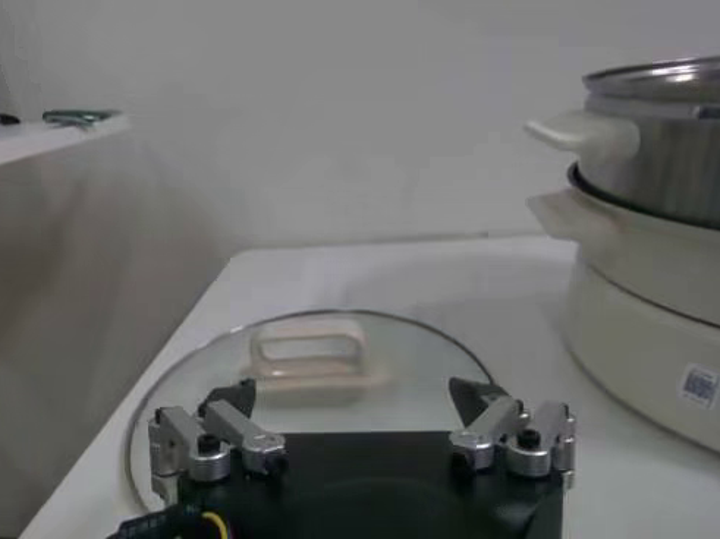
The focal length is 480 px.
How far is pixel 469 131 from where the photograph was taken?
63.4 centimetres

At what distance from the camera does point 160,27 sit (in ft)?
1.993

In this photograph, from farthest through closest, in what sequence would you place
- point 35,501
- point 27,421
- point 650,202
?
point 35,501
point 27,421
point 650,202

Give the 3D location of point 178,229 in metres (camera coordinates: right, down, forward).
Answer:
(-0.276, -0.061, 0.713)

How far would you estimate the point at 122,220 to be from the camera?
0.713 m

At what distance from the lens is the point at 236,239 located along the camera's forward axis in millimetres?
713

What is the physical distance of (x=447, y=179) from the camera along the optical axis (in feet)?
2.167

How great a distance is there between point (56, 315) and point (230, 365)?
537 millimetres

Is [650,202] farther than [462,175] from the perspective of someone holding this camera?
No

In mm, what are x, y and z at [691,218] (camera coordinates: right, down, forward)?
(180, -27, 272)

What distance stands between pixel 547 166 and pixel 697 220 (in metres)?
0.396

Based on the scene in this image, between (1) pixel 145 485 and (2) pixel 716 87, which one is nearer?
(2) pixel 716 87

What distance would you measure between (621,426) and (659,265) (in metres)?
0.118

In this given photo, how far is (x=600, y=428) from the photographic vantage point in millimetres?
340

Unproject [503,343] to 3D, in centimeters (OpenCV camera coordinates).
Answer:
(12.9, 6.7, 44.4)

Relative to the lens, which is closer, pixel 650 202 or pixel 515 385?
pixel 650 202

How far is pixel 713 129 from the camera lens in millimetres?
252

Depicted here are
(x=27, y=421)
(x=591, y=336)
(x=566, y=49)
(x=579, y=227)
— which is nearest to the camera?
(x=579, y=227)

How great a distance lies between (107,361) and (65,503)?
57.0cm

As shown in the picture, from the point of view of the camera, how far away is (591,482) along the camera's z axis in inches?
11.81

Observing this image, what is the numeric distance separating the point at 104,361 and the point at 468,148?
0.691 metres

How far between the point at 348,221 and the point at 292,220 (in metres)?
0.081

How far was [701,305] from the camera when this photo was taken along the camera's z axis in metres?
0.283
